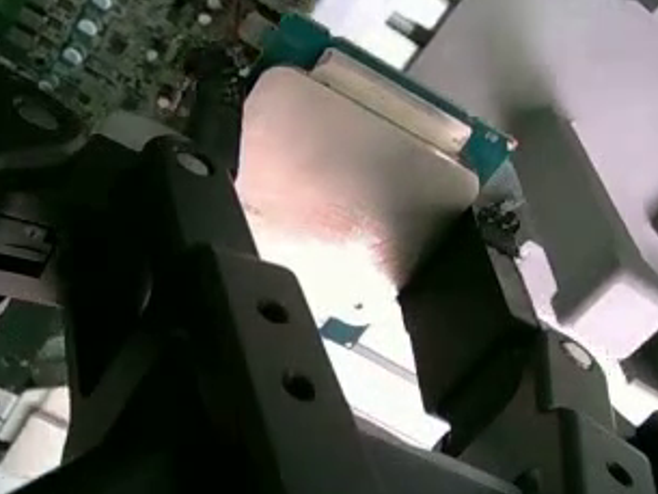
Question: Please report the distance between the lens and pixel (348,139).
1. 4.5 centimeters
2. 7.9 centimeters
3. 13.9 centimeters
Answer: 3

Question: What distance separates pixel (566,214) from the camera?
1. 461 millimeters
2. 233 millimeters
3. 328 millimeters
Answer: 3

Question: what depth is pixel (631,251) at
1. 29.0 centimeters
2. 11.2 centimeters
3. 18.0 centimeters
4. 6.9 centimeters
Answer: 1

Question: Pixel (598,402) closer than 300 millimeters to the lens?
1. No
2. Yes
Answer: 2

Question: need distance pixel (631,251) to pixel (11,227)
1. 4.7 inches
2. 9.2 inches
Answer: 2

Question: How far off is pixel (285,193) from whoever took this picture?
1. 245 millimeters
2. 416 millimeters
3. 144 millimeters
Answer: 3

